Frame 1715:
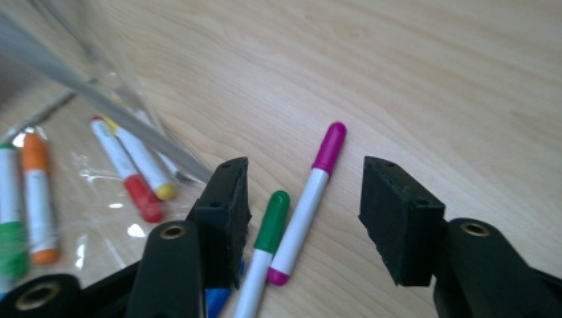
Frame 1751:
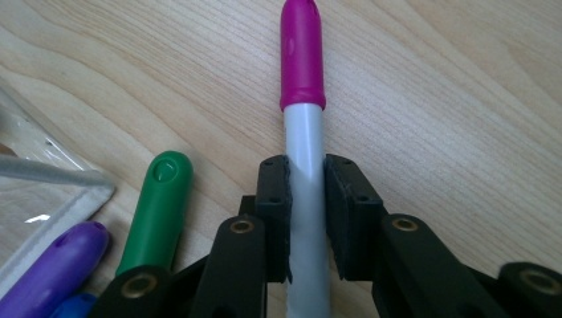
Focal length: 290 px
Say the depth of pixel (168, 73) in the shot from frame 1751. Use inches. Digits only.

4.9

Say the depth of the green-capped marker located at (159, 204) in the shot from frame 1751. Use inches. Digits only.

3.9

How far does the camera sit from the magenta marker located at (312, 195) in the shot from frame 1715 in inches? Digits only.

8.6

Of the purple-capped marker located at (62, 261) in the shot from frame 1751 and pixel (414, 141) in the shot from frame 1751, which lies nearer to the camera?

purple-capped marker located at (62, 261) in the shot from frame 1751

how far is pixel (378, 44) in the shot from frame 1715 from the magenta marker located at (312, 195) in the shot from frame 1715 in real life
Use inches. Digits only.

6.9

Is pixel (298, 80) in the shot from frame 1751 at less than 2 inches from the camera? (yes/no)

No

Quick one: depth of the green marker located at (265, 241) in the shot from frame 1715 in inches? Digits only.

8.2

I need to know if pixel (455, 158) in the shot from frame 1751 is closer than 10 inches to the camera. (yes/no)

Yes

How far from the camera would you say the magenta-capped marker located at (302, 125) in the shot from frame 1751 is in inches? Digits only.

3.4

